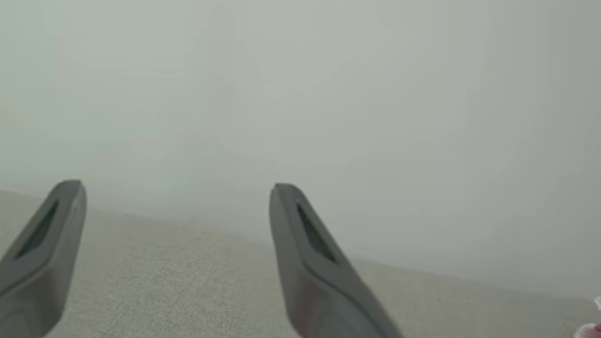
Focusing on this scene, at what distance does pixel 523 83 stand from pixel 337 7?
223 mm

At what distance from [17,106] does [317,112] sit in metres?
0.50

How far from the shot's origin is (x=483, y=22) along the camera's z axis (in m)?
0.58

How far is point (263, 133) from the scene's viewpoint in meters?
0.66

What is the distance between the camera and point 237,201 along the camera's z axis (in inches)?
27.67

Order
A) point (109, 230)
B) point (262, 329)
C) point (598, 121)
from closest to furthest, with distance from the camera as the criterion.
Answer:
1. point (262, 329)
2. point (109, 230)
3. point (598, 121)

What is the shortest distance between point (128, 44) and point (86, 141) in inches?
7.10

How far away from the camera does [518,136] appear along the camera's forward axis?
0.61 meters

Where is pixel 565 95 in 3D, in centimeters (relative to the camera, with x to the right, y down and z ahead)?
(28.1, -8.0, 59.0)

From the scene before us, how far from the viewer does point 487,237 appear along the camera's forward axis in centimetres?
65.9

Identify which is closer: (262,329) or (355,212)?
(262,329)

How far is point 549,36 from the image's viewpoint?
574mm

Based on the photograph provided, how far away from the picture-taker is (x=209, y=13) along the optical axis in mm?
622

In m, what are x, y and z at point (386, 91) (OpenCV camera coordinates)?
(0.099, -0.095, 0.618)

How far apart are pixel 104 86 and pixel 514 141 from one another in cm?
54.9

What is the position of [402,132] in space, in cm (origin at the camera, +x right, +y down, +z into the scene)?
(12.0, -4.6, 63.1)

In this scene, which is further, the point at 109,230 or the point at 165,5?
the point at 165,5

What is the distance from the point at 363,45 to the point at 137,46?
31.0 centimetres

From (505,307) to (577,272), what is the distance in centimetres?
32.9

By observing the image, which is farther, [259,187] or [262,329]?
[259,187]

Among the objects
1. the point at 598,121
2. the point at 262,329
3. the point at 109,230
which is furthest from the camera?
the point at 598,121

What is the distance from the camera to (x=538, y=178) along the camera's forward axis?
62.5 cm

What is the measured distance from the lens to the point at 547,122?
1.974 feet
